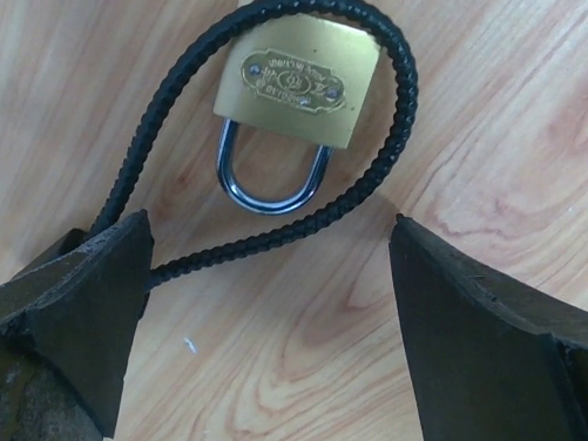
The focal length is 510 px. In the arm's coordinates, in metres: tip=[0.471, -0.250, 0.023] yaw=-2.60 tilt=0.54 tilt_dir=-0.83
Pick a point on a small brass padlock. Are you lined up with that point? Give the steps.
Small brass padlock: at (302, 60)
Spot straight below the gripper: (270, 223)
Error right in the image ≈ 0.009 m
Error up in the image ≈ 0.050 m
Image right, in the arm's axes = (cos(yaw), sin(yaw)) = (cos(-2.60), sin(-2.60)) = (-0.857, -0.516)
Image up, in the arm's axes = (-sin(yaw), cos(yaw)) = (0.516, -0.857)
Move = error right × image right + error up × image up = 0.009 × (-0.857, -0.516) + 0.050 × (0.516, -0.857) = (0.018, -0.047) m
Goal = tip + move = (0.471, -0.250) + (0.018, -0.047) = (0.489, -0.297) m
Length of the move = √(0.018² + (-0.047)²) = 0.050 m
Lined up (within 0.02 m)? 0.050 ≥ 0.02, so no
